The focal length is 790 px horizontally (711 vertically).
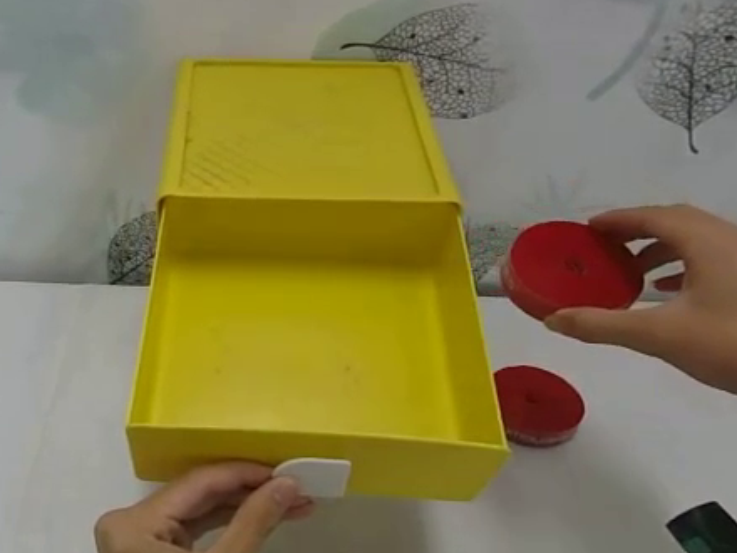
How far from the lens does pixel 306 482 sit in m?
0.395

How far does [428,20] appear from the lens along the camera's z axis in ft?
2.067

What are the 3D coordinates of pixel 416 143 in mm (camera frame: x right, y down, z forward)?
(30, -99, 559)

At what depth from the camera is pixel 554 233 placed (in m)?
0.498

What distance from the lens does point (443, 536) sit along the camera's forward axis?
57.2 centimetres

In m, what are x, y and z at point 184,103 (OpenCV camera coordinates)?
(-0.132, -0.140, 0.567)

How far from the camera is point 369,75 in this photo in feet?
2.055

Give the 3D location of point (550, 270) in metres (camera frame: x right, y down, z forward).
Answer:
(0.100, -0.003, 0.483)

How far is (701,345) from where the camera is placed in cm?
40.7

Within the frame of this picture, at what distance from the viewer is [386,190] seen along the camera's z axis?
1.702ft

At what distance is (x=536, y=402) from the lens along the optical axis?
0.652 meters

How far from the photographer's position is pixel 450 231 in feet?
1.703

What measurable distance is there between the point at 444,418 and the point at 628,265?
144 mm

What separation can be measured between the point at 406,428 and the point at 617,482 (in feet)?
0.795
